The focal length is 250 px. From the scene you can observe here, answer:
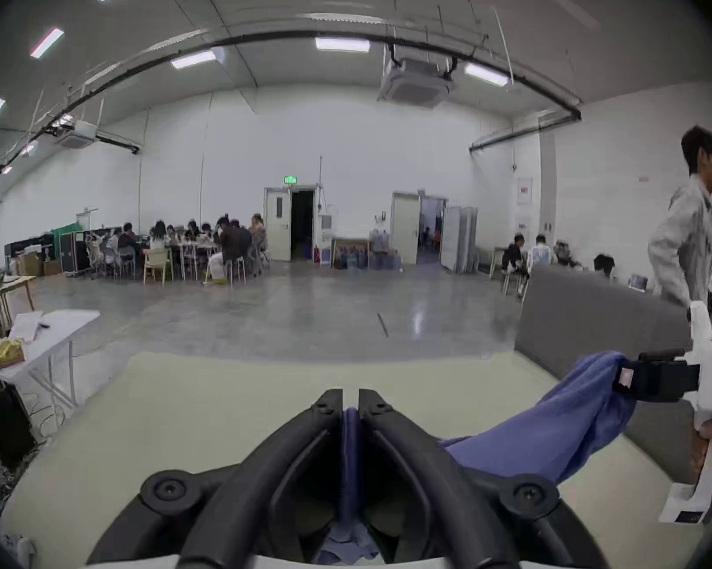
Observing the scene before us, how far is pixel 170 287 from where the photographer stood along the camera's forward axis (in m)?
3.78

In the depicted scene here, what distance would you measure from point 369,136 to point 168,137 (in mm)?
6220

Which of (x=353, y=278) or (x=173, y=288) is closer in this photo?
(x=173, y=288)

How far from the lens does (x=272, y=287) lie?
4212 millimetres

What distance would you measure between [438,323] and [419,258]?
516.3 centimetres

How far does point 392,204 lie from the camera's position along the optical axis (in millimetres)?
6854

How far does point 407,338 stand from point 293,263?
4.79 meters

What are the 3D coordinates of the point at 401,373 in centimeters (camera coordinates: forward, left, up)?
(99.8, -19.3, -37.6)

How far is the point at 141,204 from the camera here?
5.69 metres

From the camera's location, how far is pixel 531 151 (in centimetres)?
588.4

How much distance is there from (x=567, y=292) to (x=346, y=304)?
296.1cm

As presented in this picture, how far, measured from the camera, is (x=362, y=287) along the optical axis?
4.57 metres

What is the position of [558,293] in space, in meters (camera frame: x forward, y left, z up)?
(0.883, -0.912, -0.039)

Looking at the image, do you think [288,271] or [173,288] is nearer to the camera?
[173,288]

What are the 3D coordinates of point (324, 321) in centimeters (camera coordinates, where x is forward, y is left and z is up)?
(282.3, 36.2, -43.1)

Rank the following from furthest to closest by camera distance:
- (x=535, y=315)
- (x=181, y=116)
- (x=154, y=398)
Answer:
(x=181, y=116) → (x=535, y=315) → (x=154, y=398)

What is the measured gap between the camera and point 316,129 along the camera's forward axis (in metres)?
6.07

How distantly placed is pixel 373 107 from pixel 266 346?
23.239 feet

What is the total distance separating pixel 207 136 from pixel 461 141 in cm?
770.0

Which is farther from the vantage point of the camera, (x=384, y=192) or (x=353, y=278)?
(x=384, y=192)

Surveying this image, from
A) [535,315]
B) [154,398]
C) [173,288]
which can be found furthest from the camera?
[173,288]

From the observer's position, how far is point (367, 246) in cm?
648.1

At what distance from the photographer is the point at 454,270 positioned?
654.6 centimetres
